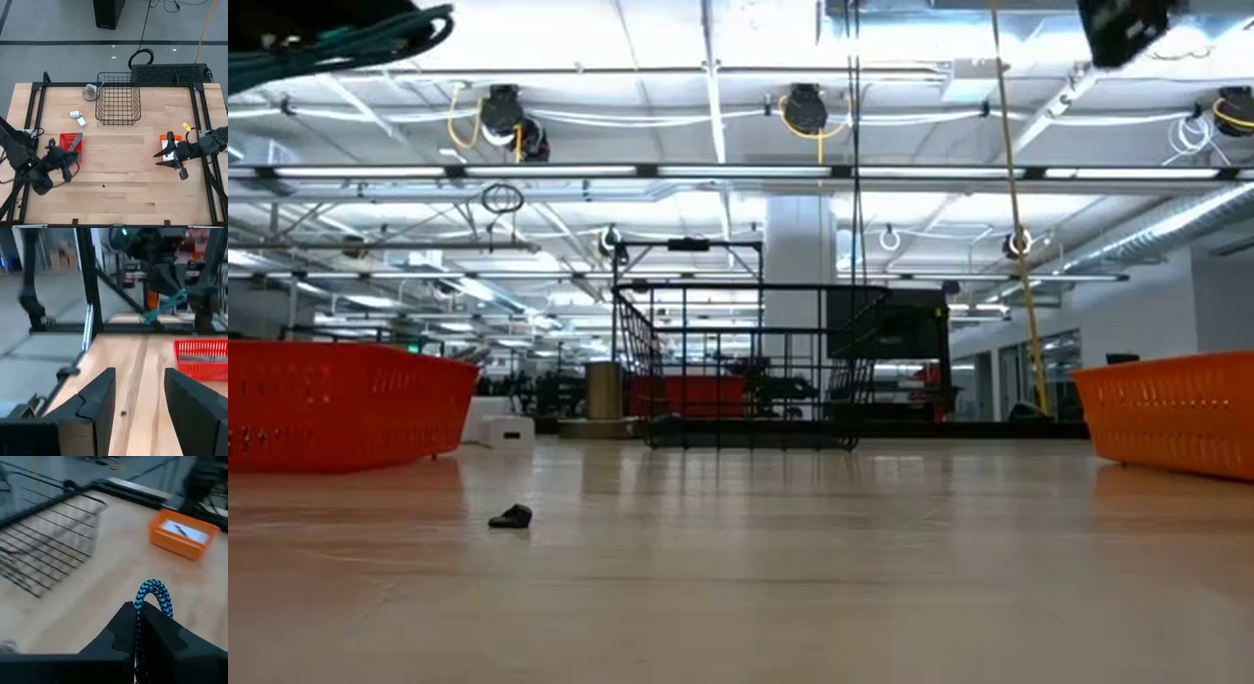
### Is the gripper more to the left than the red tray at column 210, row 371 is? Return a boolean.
true

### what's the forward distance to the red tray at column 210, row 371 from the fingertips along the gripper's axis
~30.9 centimetres

